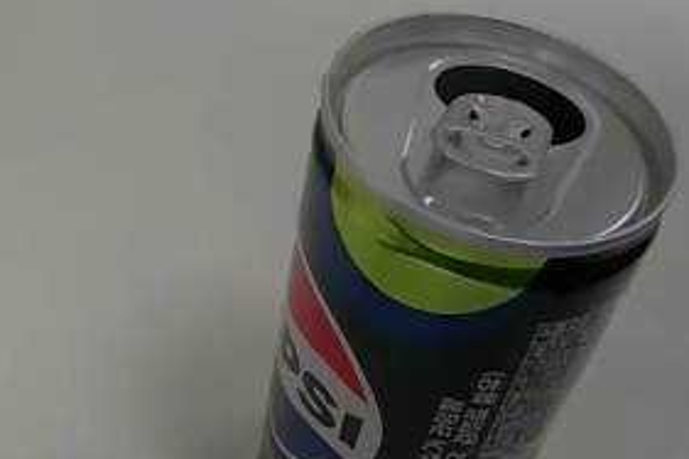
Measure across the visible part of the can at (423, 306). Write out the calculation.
Physical size ~ 4.7 cm
Edge pixels: (289, 282), (596, 338)
Size in pixels = sqrt((596 - 289)**2 + (338 - 282)**2) = 312 px
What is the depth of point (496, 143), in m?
0.136
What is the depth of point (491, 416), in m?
0.146
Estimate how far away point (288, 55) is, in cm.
31.9
